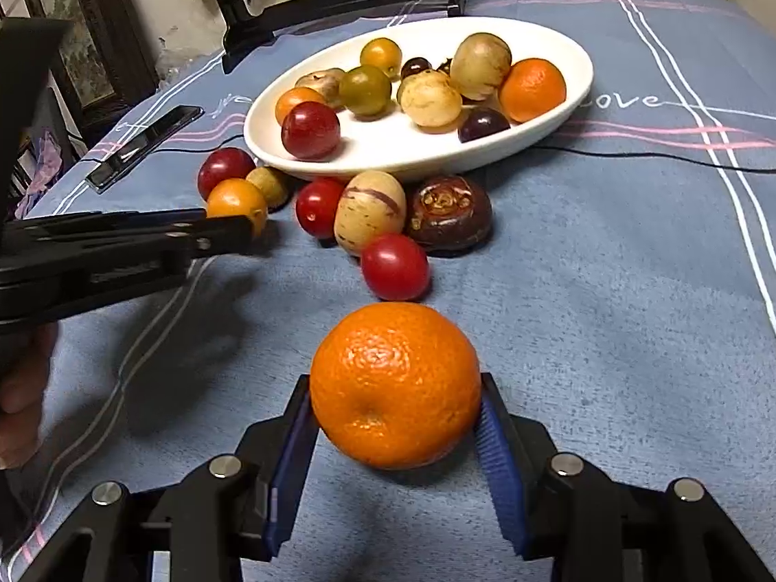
Operator: Starting at the black phone and applying the offset to the dark brown fruit seen at column 447, row 209 twice, on which side of the dark brown fruit seen at column 447, row 209 do you land, left or right?
[A] right [B] left
Robot: [A] right
Operator: Which side of the frame, right or left, would you cut away to lose the black phone while keeping the mandarin seen at column 394, row 383?
[A] right [B] left
Robot: [B] left
Operator: If the camera focused exactly on the black phone, would the dark brown fruit seen at column 447, row 209 be blurred because it lies in front of the focus or behind the focus?
[A] behind the focus [B] in front of the focus
Robot: [B] in front of the focus
Operator: Which direction should the dark brown fruit seen at column 447, row 209 be pushed, away from the camera or toward the camera, so it ends up the same distance from the lens as the black phone?
[A] away from the camera [B] toward the camera
Robot: [A] away from the camera
Operator: Of the mandarin seen at column 394, row 383 and the small red tomato seen at column 394, row 265, is the mandarin seen at column 394, row 383 the one that isn't nearer the camera?
[A] no [B] yes
Robot: [A] no
